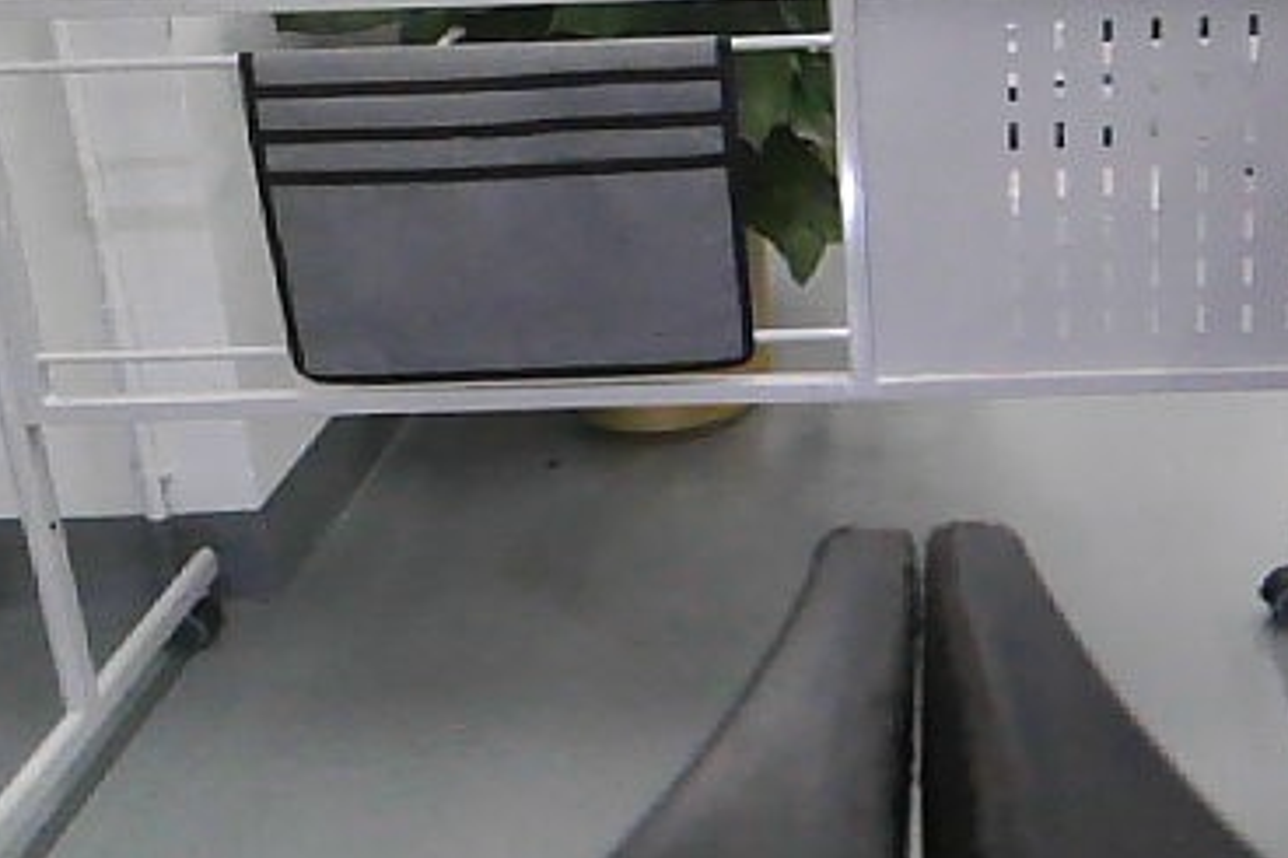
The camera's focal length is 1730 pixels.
Does the grey pocket organiser seen at (488, 208) have a width larger than 0.8 metres? Reply YES or NO. -> NO.
